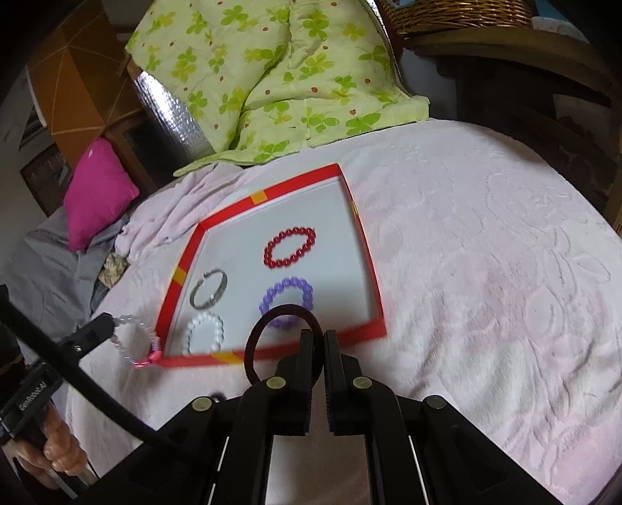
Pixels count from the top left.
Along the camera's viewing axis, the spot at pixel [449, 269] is 201 millimeters out.
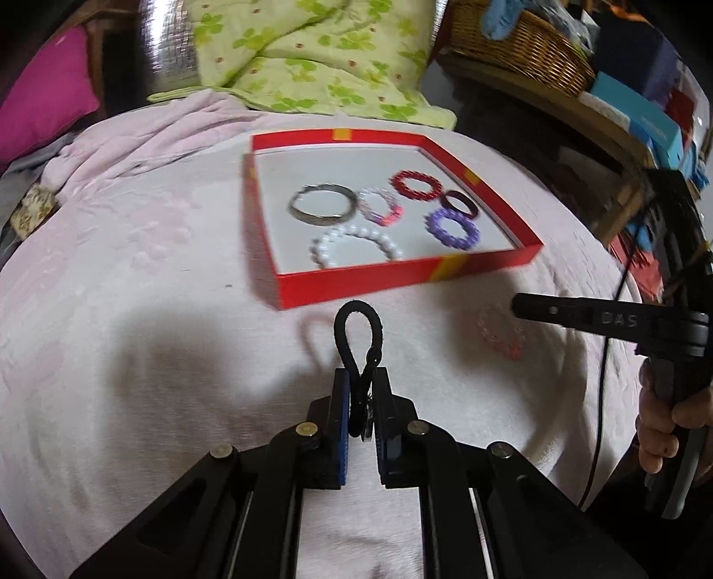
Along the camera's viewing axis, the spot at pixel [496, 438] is 143 millimeters out.
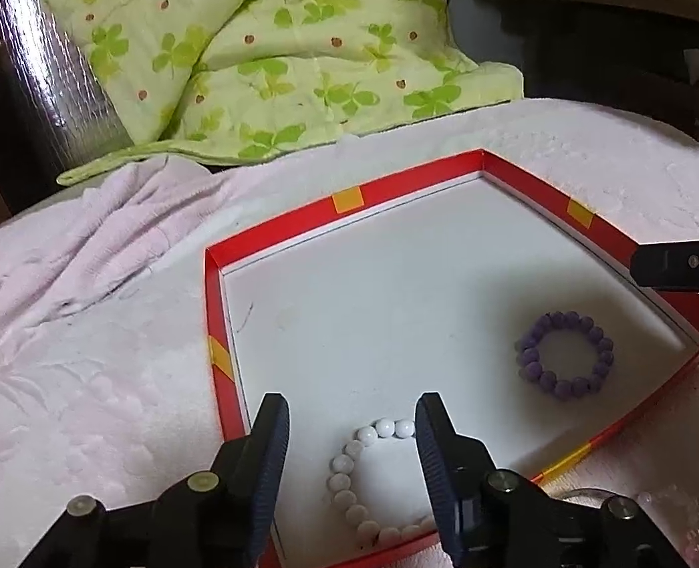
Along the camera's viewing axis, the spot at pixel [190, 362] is 270 millimeters out.
